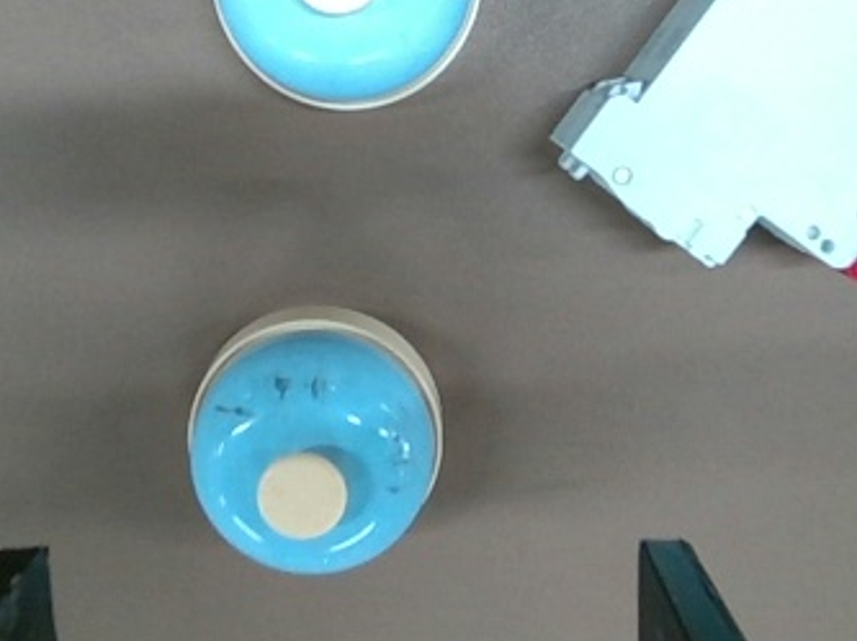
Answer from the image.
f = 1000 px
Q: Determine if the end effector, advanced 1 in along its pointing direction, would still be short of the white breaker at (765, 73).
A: Yes.
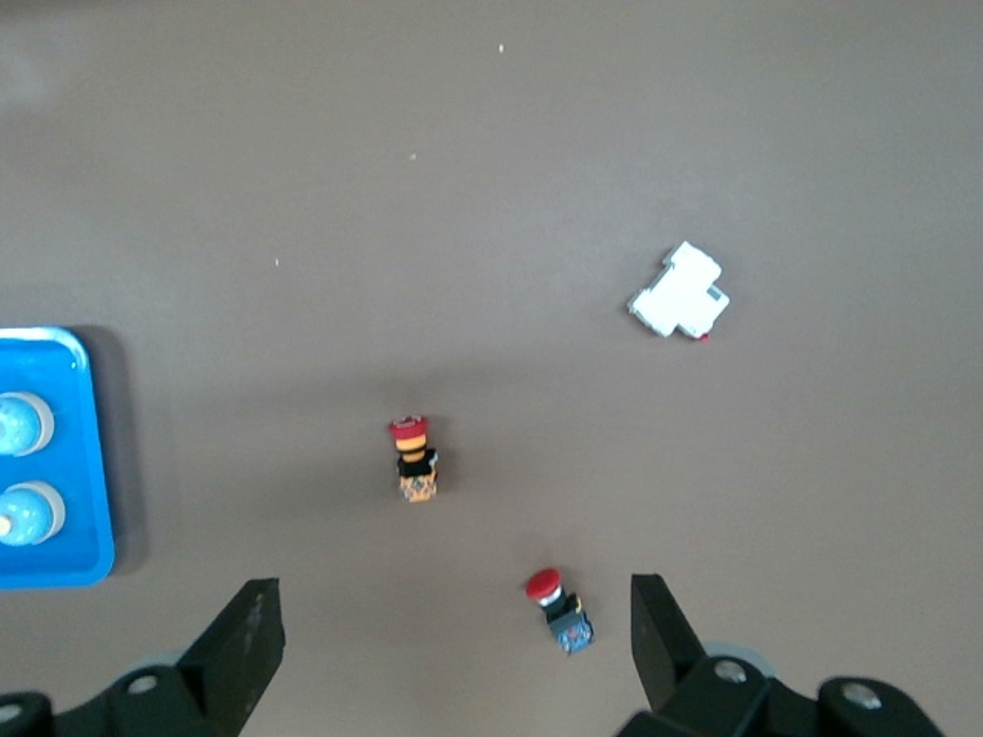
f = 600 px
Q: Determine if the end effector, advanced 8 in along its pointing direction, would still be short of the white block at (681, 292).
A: Yes.
